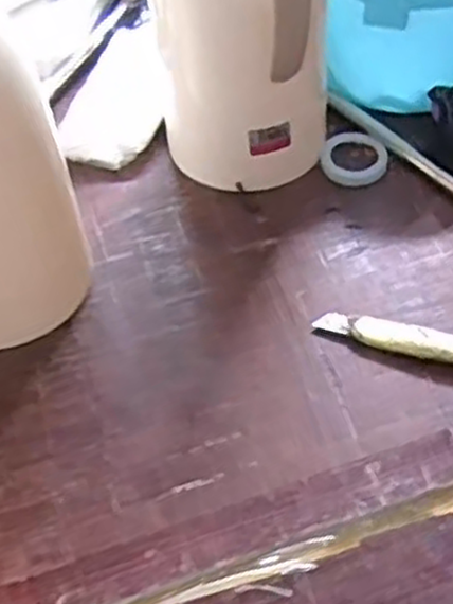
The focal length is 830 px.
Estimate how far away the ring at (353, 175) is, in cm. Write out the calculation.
Edges: (319, 159), (388, 159)
Actual size ≈ 5.8 cm
Apparent size = 388 - 319 = 69 px
Depth = focal length * actual size / apparent size = 830 * 5.8 / 69 = 69.8 cm
